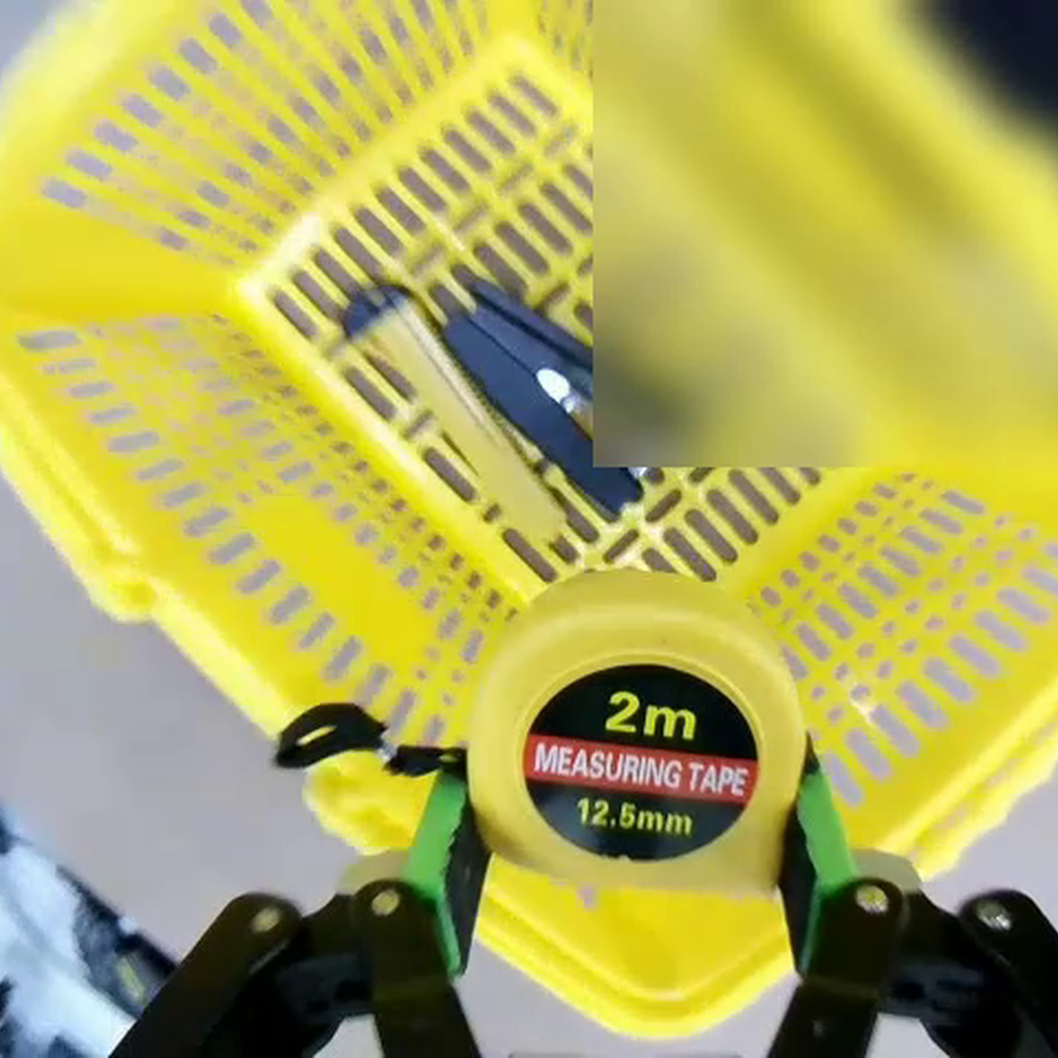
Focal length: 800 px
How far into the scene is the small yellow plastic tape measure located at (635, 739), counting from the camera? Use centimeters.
11.9 centimeters
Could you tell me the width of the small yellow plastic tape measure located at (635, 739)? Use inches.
2.0 inches
